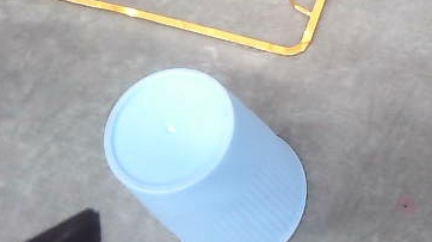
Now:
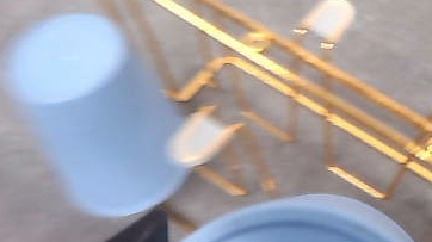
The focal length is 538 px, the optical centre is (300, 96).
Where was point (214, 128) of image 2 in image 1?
out of view
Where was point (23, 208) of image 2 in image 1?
out of view
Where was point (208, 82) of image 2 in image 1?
out of view
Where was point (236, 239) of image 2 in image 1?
moved
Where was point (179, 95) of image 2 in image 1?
out of view
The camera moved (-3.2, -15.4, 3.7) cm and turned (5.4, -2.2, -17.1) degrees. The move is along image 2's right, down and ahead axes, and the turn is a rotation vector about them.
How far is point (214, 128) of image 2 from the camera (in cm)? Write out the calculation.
Match in image 1: out of view, so can't triangulate
Estimated depth ≈ 24.4 cm
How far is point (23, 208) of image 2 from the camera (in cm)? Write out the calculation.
Match in image 1: out of view, so can't triangulate
Estimated depth ≈ 38.2 cm
